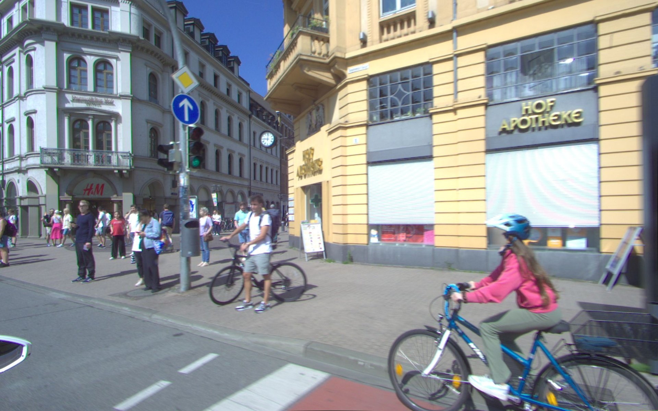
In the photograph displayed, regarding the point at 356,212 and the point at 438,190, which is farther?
the point at 356,212

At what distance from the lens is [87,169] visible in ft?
72.3

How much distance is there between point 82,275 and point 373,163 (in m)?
7.82

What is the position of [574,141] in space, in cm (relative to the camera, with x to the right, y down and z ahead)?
(505, -139, 694)

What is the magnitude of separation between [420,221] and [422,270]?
4.29ft

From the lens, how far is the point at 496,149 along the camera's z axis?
7.66 meters

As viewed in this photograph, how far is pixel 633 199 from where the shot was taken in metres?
6.43

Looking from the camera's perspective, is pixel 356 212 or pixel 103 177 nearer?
pixel 356 212

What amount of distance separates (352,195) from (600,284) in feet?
19.2

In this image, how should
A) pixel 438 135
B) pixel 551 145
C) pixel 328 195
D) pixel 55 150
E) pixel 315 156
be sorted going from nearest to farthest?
pixel 551 145
pixel 438 135
pixel 328 195
pixel 315 156
pixel 55 150

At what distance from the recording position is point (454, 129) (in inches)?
322

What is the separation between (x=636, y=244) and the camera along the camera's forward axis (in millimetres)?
5749

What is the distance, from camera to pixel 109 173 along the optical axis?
22.6 metres

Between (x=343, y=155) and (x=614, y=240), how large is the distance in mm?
6360

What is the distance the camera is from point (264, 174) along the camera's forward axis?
44.8 m

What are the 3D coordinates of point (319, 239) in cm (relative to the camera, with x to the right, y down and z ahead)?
(-30, 82, 1048)

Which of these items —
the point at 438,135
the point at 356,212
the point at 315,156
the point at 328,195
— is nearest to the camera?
the point at 438,135

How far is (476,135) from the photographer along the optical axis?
25.7 feet

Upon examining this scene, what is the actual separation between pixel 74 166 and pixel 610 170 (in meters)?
26.1

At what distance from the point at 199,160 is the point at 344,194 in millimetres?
4264

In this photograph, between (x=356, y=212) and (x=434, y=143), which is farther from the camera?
(x=356, y=212)

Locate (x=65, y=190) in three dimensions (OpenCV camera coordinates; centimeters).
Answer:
(-1705, -129, 2172)

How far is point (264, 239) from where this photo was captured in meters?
5.26
